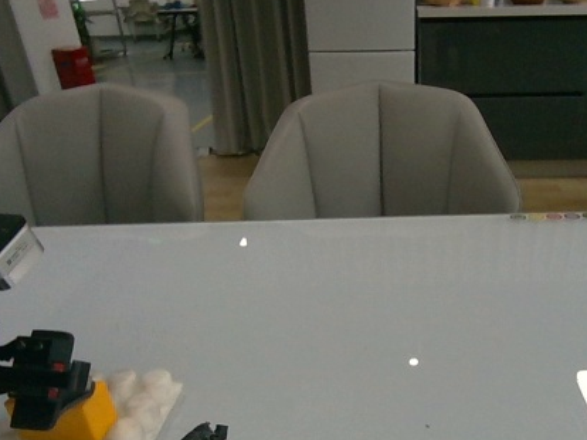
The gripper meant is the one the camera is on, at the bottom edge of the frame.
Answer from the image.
Q1. How far do I shift left or right to line up with the yellow block? No need to be exact. Tell me briefly.
A1. Best guess: 23 centimeters to the left.

Q2. Along the approach vector, what's the offset from the TCP to the yellow block? No need to be exact. Tell me briefly.
A2. Around 24 centimeters forward.

